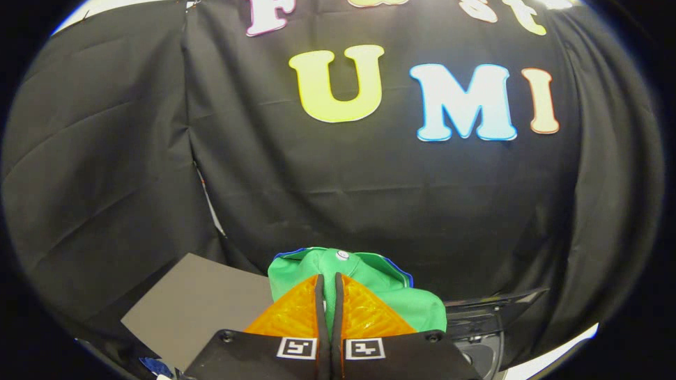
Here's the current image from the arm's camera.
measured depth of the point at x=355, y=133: 75 cm
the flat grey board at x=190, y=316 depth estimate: 29 cm
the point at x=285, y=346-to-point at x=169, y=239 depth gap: 67 cm
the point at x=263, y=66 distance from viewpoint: 68 cm
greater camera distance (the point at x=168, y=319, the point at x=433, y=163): the point at x=433, y=163
